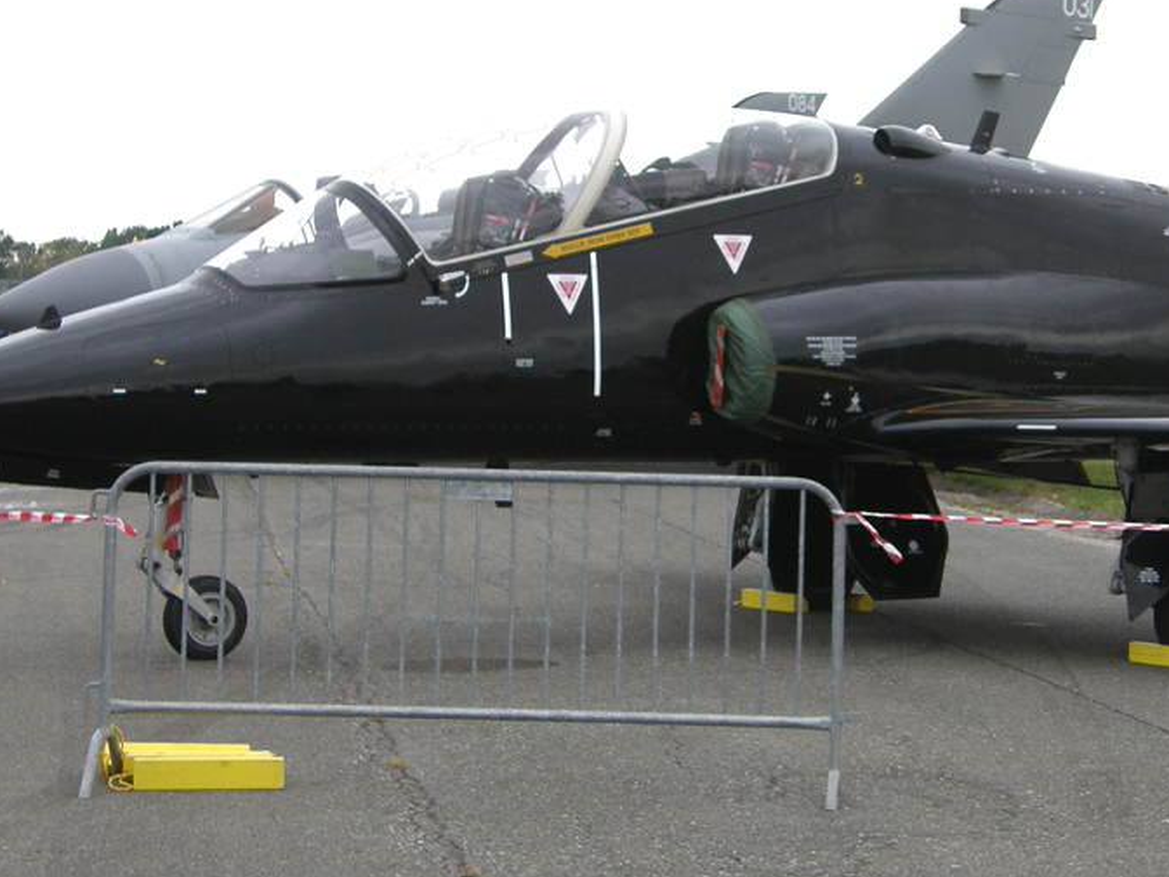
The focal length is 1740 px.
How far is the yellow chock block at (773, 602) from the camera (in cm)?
1049.2
